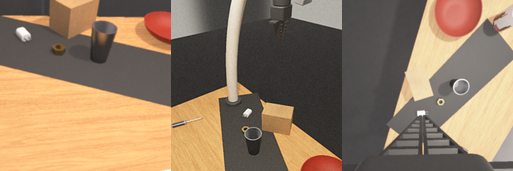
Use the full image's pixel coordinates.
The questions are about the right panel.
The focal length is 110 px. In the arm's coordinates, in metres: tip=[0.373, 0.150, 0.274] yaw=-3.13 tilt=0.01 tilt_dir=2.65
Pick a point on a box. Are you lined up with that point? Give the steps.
Box: pixel (419, 83)
Where the gripper would land: (421, 84)
Offset right in the image ≈ -0.007 m
Offset up in the image ≈ 0.006 m
Image right, in the arm's axes = (cos(yaw), sin(yaw)) = (cos(-3.13), sin(-3.13)) = (-1.000, -0.012)
Image up, in the arm's axes = (-sin(yaw), cos(yaw)) = (0.012, -1.000)
Move = offset right × image right + offset up × image up = -0.007 × (-1.000, -0.012) + 0.006 × (0.012, -1.000) = (0.007, -0.006) m
Goal = tip + move = (0.373, 0.150) + (0.007, -0.006) = (0.380, 0.144) m
Length of the move = √(0.007² + (-0.006)²) = 0.009 m
Lined up (within 0.02 m)? 0.009 < 0.02, so yes
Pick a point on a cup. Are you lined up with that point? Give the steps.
Cup: pixel (460, 85)
Where the gripper would land: (421, 84)
Offset right in the image ≈ 0.185 m
Offset up in the image ≈ -0.022 m
Image right, in the arm's axes = (cos(yaw), sin(yaw)) = (cos(-3.13), sin(-3.13)) = (-1.000, -0.012)
Image up, in the arm's axes = (-sin(yaw), cos(yaw)) = (0.012, -1.000)
Move = offset right × image right + offset up × image up = 0.185 × (-1.000, -0.012) + (-0.022) × (0.012, -1.000) = (-0.185, 0.020) m
Goal = tip + move = (0.373, 0.150) + (-0.185, 0.020) = (0.188, 0.170) m
Length of the move = √((-0.185)² + 0.020²) = 0.186 m
Lined up (within 0.02 m)? 0.186 ≥ 0.02, so no
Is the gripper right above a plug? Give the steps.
Plug: pixel (421, 112)
Where the gripper would land: (421, 84)
Offset right in the image ≈ 0.000 m
Offset up in the image ≈ -0.155 m
Image right, in the arm's axes = (cos(yaw), sin(yaw)) = (cos(-3.13), sin(-3.13)) = (-1.000, -0.012)
Image up, in the arm's axes = (-sin(yaw), cos(yaw)) = (0.012, -1.000)
Move = offset right × image right + offset up × image up = 0.000 × (-1.000, -0.012) + (-0.155) × (0.012, -1.000) = (-0.002, 0.155) m
Goal = tip + move = (0.373, 0.150) + (-0.002, 0.155) = (0.371, 0.305) m
Length of the move = √((-0.002)² + 0.155²) = 0.155 m
Lined up (within 0.02 m)? 0.155 ≥ 0.02, so no
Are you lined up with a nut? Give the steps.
Nut: pixel (440, 103)
Where the gripper would land: (421, 84)
Offset right in the image ≈ 0.096 m
Offset up in the image ≈ -0.112 m
Image right, in the arm's axes = (cos(yaw), sin(yaw)) = (cos(-3.13), sin(-3.13)) = (-1.000, -0.012)
Image up, in the arm's axes = (-sin(yaw), cos(yaw)) = (0.012, -1.000)
Move = offset right × image right + offset up × image up = 0.096 × (-1.000, -0.012) + (-0.112) × (0.012, -1.000) = (-0.097, 0.111) m
Goal = tip + move = (0.373, 0.150) + (-0.097, 0.111) = (0.276, 0.261) m
Length of the move = √((-0.097)² + 0.111²) = 0.147 m
Lined up (within 0.02 m)? 0.147 ≥ 0.02, so no
